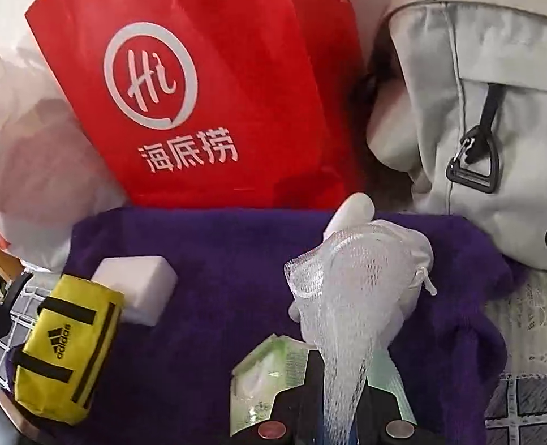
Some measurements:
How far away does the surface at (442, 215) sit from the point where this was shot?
Looks like 0.197 m.
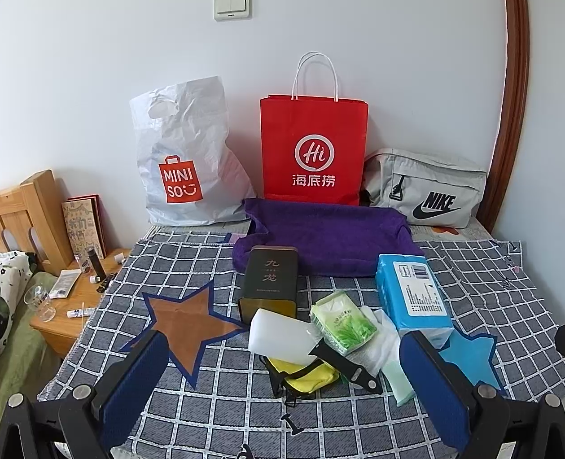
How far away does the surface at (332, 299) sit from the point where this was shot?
Looks like 0.347 m.
